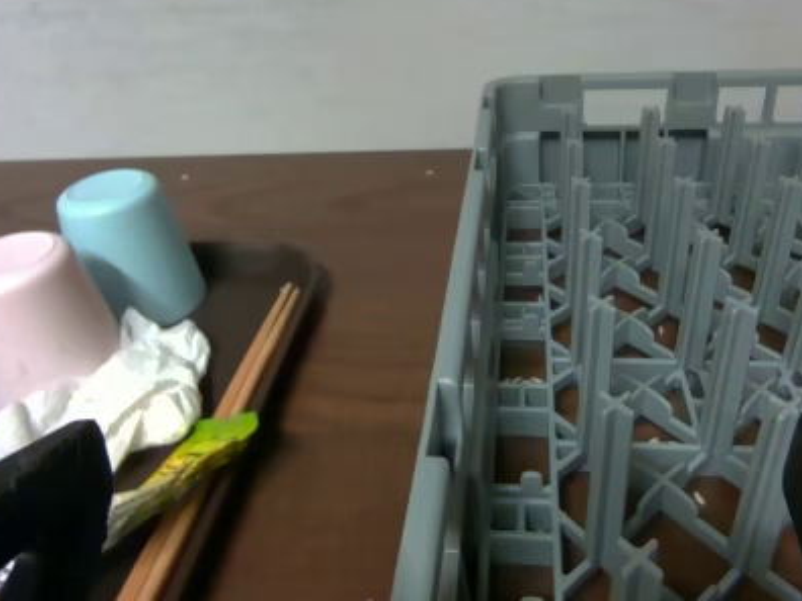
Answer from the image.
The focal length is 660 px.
Input: how far till the fingertips are even with the light-blue cup near column 122, row 229
Output: Something like 26.4 centimeters.
Input: Along the approach axis only, how far from the fingertips to the pale pink cup near column 33, row 314?
Output: The pale pink cup near column 33, row 314: 19.0 centimeters.
Input: Which way, and how far, should the hand shift sideways to be centered on the pale pink cup near column 33, row 314?
Output: I'd say 19.8 centimeters to the left.
